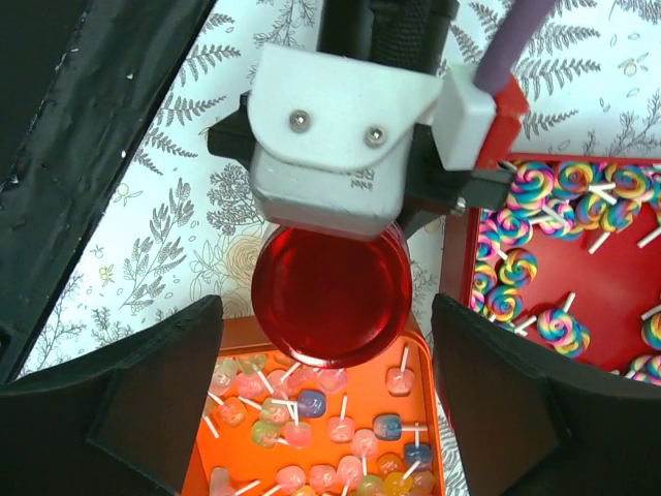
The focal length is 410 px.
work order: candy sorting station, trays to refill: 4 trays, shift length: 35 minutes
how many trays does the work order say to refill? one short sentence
the work order says to refill 4 trays.
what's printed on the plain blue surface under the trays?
it's white, with dark plant drawings
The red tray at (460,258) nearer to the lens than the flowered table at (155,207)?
yes
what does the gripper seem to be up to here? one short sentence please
it seems to be handling a round red-topped container near trays of candy.
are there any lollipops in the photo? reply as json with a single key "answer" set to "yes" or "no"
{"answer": "yes"}
